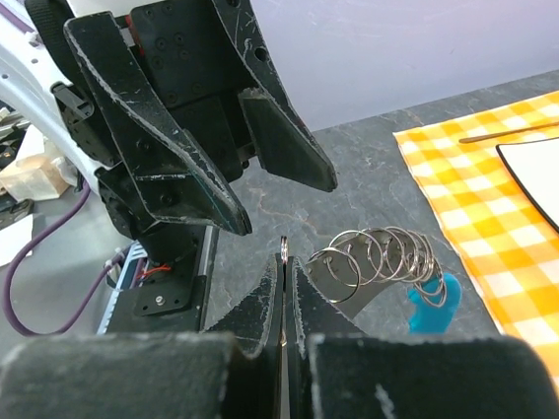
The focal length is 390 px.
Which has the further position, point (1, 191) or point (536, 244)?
point (1, 191)

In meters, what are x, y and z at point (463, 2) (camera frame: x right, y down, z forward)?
(0.301, -0.338, 0.615)

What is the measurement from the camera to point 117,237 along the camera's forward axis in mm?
594

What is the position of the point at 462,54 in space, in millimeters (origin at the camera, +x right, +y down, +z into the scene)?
(324, -274, 668)

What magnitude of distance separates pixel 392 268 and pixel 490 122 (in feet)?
1.616

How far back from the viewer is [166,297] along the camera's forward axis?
45.6cm

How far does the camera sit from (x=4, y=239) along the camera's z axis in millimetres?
672

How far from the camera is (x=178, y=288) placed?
1.506ft

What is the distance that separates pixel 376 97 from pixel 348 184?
263 millimetres

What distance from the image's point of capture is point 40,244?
2.106 feet

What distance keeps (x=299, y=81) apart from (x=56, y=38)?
499 mm

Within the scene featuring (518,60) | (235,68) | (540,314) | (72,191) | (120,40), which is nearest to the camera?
(120,40)

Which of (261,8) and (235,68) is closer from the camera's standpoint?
(235,68)

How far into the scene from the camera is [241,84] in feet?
0.693

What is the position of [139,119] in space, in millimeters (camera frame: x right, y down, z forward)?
(-61, -39, 170)

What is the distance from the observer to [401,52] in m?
0.664

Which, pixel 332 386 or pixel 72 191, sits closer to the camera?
pixel 332 386

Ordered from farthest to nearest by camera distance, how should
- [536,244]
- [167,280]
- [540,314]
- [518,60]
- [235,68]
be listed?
1. [518,60]
2. [167,280]
3. [536,244]
4. [540,314]
5. [235,68]

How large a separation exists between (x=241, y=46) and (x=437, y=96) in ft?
2.040

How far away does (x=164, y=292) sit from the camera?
1.516 ft

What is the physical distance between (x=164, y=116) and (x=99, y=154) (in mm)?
186

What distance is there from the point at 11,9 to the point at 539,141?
583mm

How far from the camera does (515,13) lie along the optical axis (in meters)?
0.626
